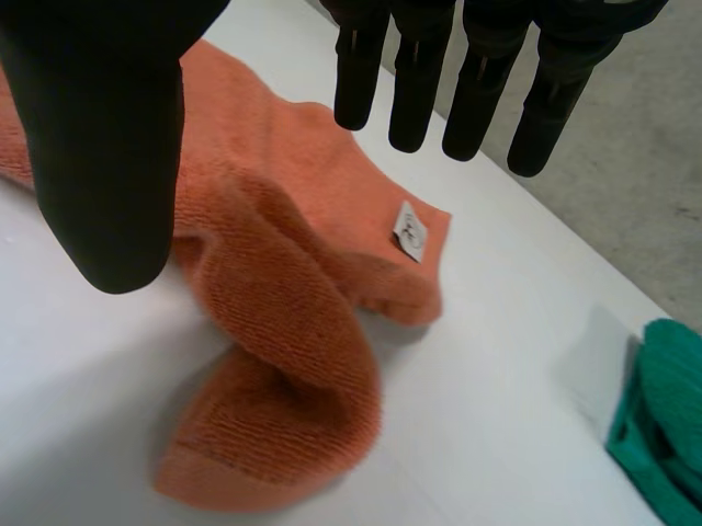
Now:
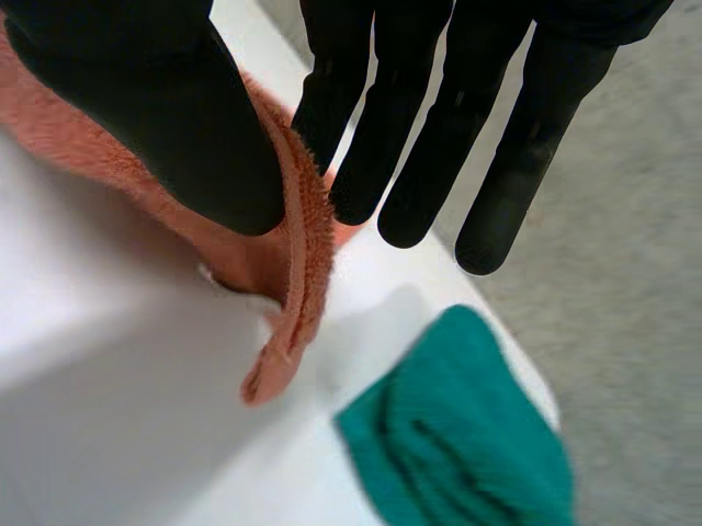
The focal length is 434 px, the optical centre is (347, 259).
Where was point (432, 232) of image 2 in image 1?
[585, 243]
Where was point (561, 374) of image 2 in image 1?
out of view
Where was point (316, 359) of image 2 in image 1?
[569, 395]
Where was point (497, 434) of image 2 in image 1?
out of view
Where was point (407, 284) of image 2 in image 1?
[594, 304]
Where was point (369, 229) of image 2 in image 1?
[544, 257]
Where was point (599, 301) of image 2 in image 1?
out of view
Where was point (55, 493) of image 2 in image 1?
out of view
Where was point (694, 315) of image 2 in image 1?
out of view
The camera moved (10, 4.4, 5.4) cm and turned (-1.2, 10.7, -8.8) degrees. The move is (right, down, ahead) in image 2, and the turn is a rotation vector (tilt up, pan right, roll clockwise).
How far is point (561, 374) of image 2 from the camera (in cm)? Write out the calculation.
In image 1: out of view, so can't triangulate
Estimated depth: about 59.9 cm
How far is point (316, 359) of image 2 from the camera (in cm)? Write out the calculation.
In image 1: (569, 395)
Lens distortion: small
Corrected for the turn = (569, 395) rotated by (1.2, -10.7, 8.8) degrees = (454, 400)
Disparity in x = 454 - 316 = 138 px
Pixels from centre = 454 - 347 = 107 px
Depth = (focal length * move right - pixels from centre * move ahead) / disparity = (434 * 10 - 107 * 5.4) / 138 = (4340 - 577.8) / 138 = 3762.2 / 138 = 27.3 cm
